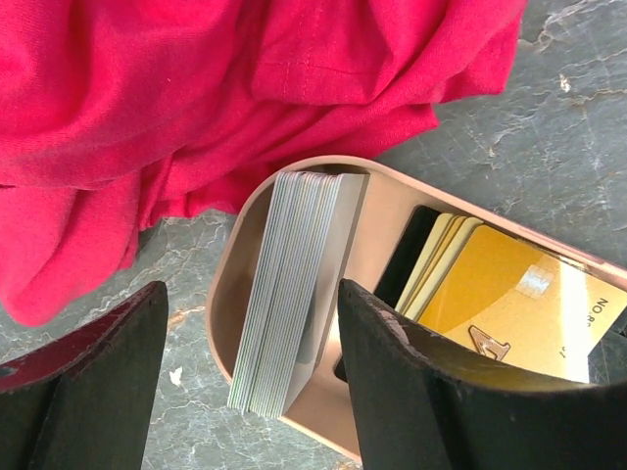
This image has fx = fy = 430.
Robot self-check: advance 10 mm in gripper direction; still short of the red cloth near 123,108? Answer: Yes
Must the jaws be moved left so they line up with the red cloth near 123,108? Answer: Yes
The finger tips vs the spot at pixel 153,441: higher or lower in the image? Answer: The finger tips are higher in the image.
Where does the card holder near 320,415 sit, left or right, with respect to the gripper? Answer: Looks like right.
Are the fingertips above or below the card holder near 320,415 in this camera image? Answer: The fingertips appear above the card holder near 320,415 in the camera image.
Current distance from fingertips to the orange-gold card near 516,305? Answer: Distance is 0.096 m.
